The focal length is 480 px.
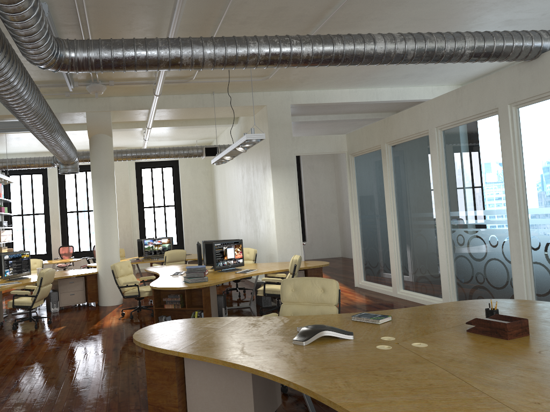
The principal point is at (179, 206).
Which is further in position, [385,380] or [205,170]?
[205,170]

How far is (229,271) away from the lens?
8.58 m

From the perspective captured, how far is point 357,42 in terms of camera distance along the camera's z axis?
17.5 ft

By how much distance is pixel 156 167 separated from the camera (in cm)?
1741

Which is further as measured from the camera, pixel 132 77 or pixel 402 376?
pixel 132 77

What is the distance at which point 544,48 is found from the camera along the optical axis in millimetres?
5621

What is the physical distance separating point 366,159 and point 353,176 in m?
0.60

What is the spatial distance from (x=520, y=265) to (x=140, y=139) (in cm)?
1124

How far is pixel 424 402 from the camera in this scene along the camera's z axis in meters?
2.32

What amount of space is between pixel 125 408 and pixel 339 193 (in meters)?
14.8

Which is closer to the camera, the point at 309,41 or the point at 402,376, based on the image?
the point at 402,376

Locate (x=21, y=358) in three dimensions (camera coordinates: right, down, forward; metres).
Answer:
(-2.13, 2.06, 6.41)

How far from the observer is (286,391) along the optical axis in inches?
178

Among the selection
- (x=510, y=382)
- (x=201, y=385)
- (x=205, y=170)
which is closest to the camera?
(x=510, y=382)

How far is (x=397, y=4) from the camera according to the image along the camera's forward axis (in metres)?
6.43

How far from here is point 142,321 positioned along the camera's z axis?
328 inches

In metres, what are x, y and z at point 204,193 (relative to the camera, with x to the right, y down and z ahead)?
(0.89, -0.46, 17.25)

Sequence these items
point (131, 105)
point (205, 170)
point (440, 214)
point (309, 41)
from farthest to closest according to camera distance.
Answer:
point (205, 170) > point (131, 105) > point (440, 214) > point (309, 41)

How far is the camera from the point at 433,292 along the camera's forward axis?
26.5 feet

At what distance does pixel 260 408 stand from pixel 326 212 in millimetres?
14955

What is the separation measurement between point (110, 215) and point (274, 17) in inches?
214

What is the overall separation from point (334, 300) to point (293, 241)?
223 inches

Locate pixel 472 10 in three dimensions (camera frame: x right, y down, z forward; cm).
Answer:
(418, -279, 680)
